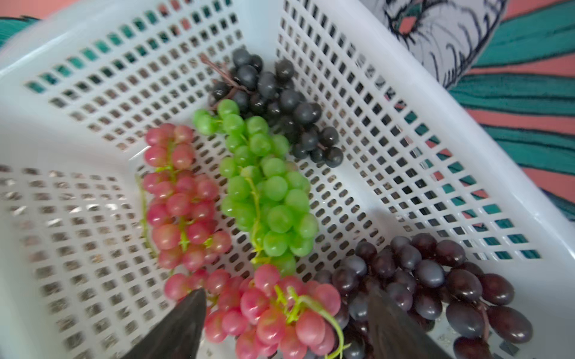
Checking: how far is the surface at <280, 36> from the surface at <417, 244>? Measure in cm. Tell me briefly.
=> Straight line: 21.4 centimeters.
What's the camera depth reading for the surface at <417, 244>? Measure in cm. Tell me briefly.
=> Somewhere near 16.8 centimeters.
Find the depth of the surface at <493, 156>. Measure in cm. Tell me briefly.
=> The camera is 12.0 centimeters from the surface at <493, 156>.
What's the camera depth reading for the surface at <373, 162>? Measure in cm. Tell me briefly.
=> I'd say 18.1 centimeters.
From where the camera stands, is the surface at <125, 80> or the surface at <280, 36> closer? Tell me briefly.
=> That would be the surface at <125, 80>.
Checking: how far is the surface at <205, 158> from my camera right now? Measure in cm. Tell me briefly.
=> About 21.8 centimeters from the camera.
